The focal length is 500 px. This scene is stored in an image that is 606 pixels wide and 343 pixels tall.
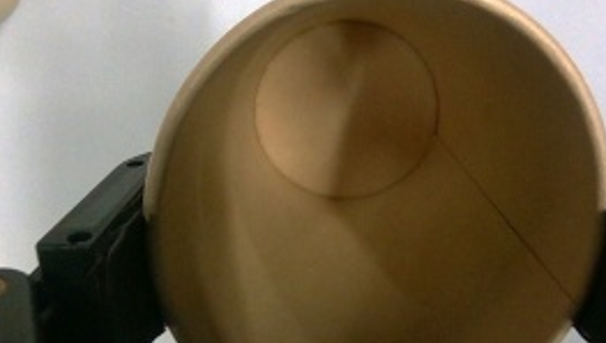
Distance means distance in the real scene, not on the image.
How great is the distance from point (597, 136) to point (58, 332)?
0.254ft

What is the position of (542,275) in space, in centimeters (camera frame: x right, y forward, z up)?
(4.0, 8.2, -1.7)

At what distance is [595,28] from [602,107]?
0.034m

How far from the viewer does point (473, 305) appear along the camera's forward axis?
0.090m

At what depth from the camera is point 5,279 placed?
2.64 inches

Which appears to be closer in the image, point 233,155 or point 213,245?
point 213,245

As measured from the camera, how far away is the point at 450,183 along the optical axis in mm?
116

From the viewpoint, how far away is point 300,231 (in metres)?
0.124

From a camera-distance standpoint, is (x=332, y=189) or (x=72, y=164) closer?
(x=332, y=189)

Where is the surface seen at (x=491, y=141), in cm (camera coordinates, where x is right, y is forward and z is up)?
(3.6, 9.5, 0.6)

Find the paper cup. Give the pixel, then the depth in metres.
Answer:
(379, 199), 0.143 metres

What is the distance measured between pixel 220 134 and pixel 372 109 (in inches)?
2.06

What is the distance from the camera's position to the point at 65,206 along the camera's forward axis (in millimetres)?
220

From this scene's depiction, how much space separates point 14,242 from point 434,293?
201mm

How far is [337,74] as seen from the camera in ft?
0.429

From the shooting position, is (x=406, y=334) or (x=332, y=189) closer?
(x=406, y=334)

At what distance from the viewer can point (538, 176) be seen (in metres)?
0.082

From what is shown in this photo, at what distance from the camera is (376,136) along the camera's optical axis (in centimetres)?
14.0
